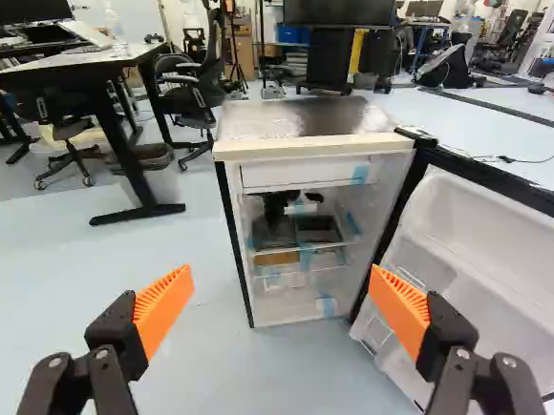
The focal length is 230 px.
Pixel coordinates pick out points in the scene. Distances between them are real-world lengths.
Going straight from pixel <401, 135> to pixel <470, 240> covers 0.266 m.
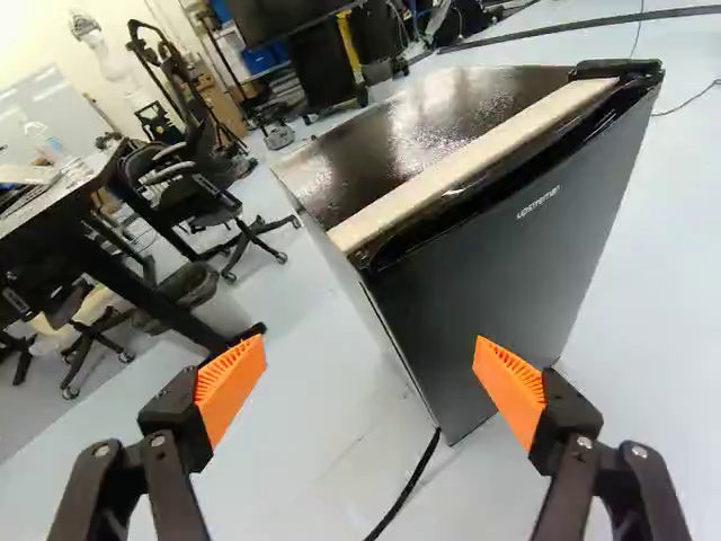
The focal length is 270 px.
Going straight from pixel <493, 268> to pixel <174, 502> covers 0.368 m.
